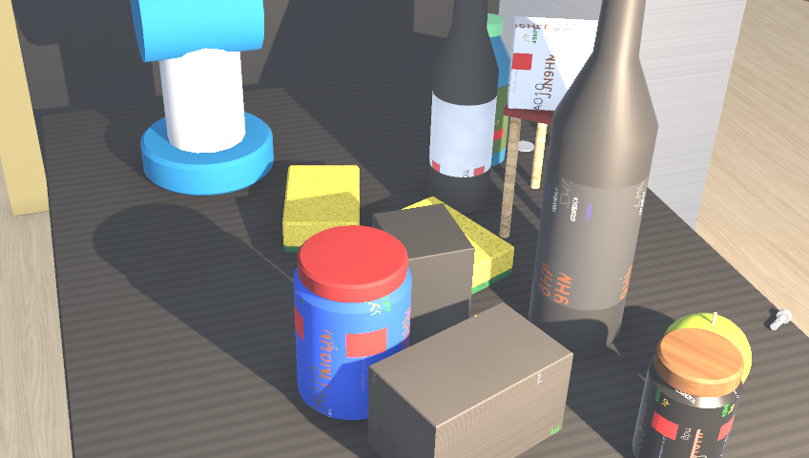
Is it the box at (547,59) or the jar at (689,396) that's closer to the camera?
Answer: the jar
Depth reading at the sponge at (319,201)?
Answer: roughly 90.3 cm
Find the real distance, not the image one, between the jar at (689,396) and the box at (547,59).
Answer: roughly 31.6 cm
